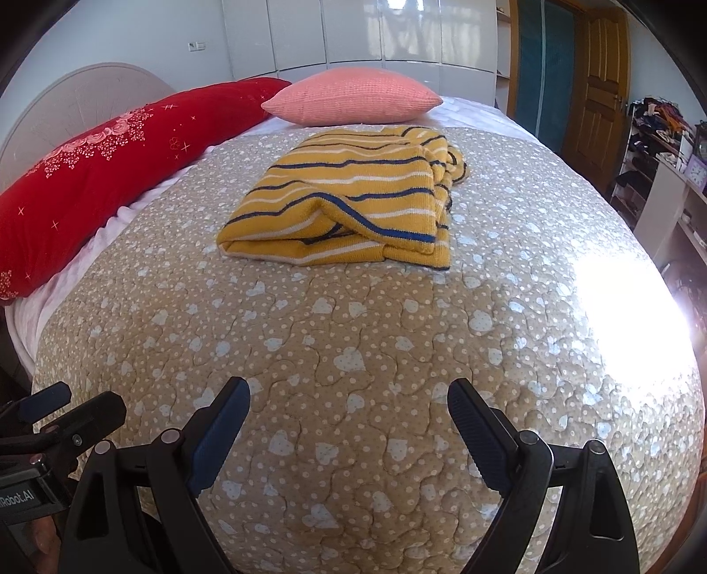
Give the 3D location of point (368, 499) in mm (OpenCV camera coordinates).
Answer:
(10, 99, 111)

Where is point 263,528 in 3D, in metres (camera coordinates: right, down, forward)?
(-0.046, 0.121, 0.103)

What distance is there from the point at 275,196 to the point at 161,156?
1.545 feet

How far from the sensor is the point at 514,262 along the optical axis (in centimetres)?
20.7

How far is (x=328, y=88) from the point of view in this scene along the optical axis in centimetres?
47.8

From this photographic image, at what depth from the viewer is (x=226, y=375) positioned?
15.9 centimetres

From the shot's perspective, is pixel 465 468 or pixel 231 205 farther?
pixel 231 205

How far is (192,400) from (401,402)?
131 mm

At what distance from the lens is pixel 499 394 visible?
13.7 centimetres

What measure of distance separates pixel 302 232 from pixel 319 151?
11.6 centimetres

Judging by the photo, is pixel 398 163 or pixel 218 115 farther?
pixel 218 115

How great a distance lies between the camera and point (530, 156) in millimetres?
395

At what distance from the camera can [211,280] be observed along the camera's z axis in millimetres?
224

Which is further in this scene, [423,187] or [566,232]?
[566,232]

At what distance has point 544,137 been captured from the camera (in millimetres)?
2029

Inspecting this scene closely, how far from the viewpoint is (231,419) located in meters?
0.089

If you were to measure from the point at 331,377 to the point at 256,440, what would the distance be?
0.189ft

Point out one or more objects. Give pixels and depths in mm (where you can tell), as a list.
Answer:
- pink pillow (353, 95): 476 mm
- wooden door (601, 88)
